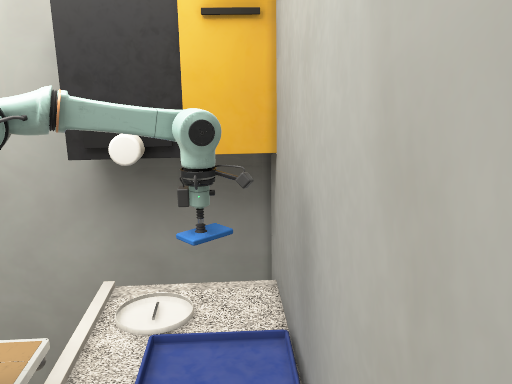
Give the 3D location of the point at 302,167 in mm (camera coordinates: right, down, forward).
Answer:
(101, -53, 1024)

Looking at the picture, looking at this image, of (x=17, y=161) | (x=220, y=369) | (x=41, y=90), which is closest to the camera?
(x=41, y=90)

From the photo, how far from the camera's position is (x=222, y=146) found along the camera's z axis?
1530 mm

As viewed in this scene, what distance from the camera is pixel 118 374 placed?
1.17 m

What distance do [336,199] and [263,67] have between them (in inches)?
34.38

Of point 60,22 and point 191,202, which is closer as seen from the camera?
point 191,202

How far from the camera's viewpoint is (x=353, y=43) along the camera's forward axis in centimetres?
59.1

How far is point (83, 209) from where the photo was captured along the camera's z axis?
176.6 centimetres

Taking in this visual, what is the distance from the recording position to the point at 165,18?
1.44 metres

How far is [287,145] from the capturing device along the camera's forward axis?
4.159 feet

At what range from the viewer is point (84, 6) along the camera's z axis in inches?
55.73

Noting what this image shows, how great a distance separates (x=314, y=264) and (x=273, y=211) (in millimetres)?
817

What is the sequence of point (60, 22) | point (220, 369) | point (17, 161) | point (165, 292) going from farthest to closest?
point (17, 161)
point (165, 292)
point (60, 22)
point (220, 369)

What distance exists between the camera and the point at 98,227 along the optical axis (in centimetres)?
178.6

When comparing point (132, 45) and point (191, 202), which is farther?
point (132, 45)

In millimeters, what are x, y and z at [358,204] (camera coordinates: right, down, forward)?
(129, 16, 590)

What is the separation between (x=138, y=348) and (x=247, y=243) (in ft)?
2.20

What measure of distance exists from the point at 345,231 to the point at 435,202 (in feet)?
0.97

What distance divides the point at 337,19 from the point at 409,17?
0.907ft

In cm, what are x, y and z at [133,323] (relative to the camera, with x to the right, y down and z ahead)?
(-36.5, 39.2, 140.0)

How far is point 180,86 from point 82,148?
37.7 cm

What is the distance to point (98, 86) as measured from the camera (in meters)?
1.47

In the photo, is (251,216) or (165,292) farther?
(251,216)
